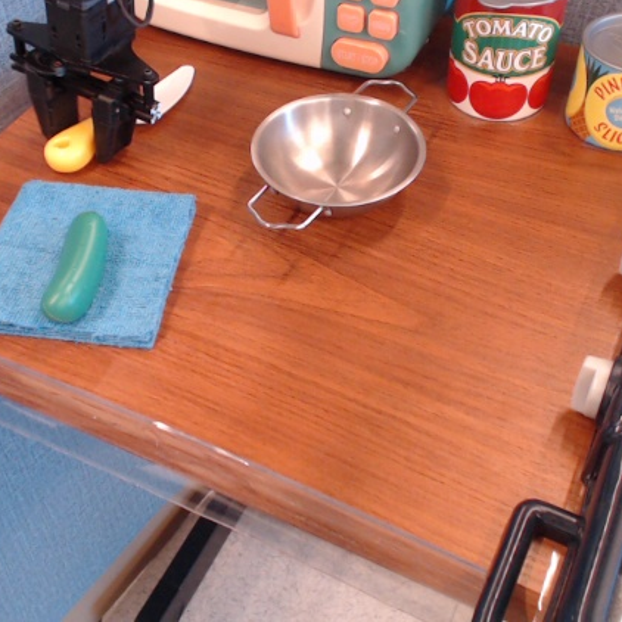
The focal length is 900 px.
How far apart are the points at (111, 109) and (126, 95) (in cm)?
1.2
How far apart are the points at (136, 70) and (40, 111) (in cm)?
7.7
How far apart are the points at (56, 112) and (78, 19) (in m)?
0.081
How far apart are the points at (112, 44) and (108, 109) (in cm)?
3.8
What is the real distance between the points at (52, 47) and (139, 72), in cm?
5.3
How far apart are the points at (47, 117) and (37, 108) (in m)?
0.008
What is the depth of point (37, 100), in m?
0.533
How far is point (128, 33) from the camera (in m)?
0.523
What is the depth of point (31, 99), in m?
0.535
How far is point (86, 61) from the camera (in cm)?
49.9
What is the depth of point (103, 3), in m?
0.490
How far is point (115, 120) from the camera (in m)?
0.512
